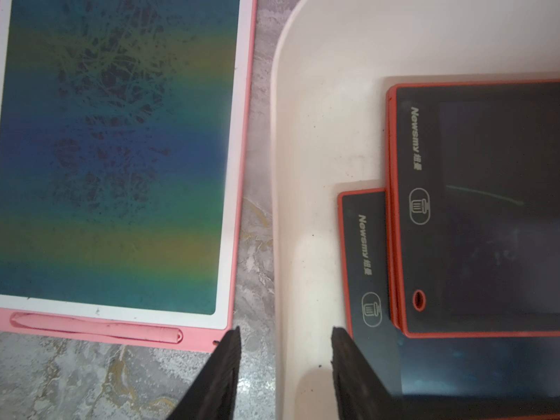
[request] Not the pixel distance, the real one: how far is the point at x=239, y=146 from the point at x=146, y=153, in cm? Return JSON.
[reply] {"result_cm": 6.6}
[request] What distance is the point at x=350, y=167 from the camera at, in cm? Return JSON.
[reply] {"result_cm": 16.1}
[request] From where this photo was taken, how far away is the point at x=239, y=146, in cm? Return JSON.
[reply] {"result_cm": 16.4}
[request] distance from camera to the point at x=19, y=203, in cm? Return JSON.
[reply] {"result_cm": 17.4}
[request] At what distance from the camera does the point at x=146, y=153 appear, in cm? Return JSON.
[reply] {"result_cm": 16.8}
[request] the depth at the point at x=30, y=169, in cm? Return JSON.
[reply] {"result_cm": 17.3}
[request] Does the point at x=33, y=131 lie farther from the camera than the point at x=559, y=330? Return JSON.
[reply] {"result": true}
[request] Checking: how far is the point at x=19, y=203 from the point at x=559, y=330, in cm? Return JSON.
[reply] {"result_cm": 36.5}
